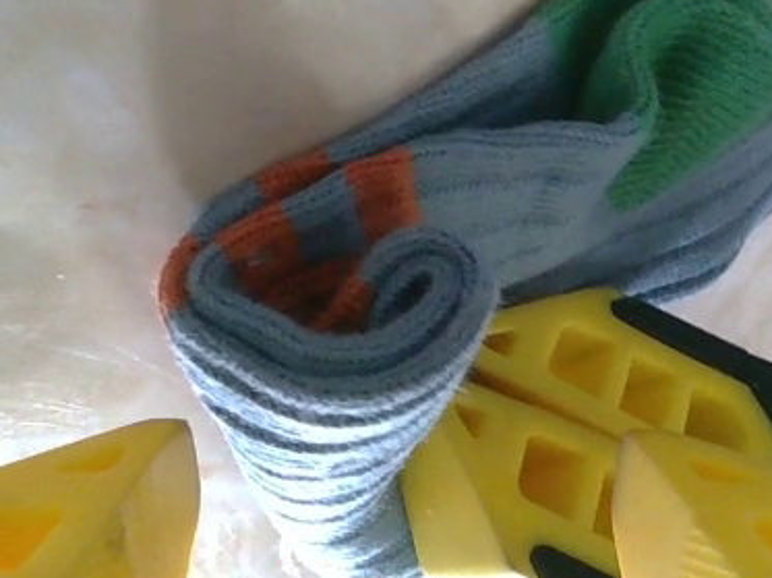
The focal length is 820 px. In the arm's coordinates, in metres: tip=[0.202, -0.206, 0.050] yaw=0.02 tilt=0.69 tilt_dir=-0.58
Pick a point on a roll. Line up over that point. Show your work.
Roll: at (332, 349)
Going straight down, the gripper lands at: (306, 319)
Error right in the picture ≈ -0.002 m
Error up in the picture ≈ 0.010 m, ignoring height (the point only appears below the landing spot because of the viewpoint)
Picture right, in the arm's axes = (cos(yaw), sin(yaw)) = (cos(0.02), sin(0.02)) = (1.000, 0.020)
Picture up, in the arm's axes = (-sin(yaw), cos(yaw)) = (-0.020, 1.000)
Move = error right · picture right + error up · picture up = -0.002 · (1.000, 0.020) + 0.010 · (-0.020, 1.000) = (-0.002, 0.010) m
Target = tip + move = (0.202, -0.206) + (-0.002, 0.010) = (0.200, -0.196) m
Distance to move = √((-0.002)² + 0.010²) = 0.010 m
Already lined up (within 0.02 m)? 0.010 < 0.02, so yes
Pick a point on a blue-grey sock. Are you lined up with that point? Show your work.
Blue-grey sock: at (663, 110)
Going straight down, the gripper lands at: (306, 319)
Error right in the picture ≈ 0.061 m
Error up in the picture ≈ 0.008 m
Picture right, in the arm's axes = (cos(yaw), sin(yaw)) = (cos(0.02), sin(0.02)) = (1.000, 0.020)
Picture up, in the arm's axes = (-sin(yaw), cos(yaw)) = (-0.020, 1.000)
Move = error right · picture right + error up · picture up = 0.061 · (1.000, 0.020) + 0.008 · (-0.020, 1.000) = (0.061, 0.009) m
Target = tip + move = (0.202, -0.206) + (0.061, 0.009) = (0.263, -0.197) m
Distance to move = √(0.061² + 0.009²) = 0.062 m
Lined up (within 0.02 m)? 0.062 ≥ 0.02, so no
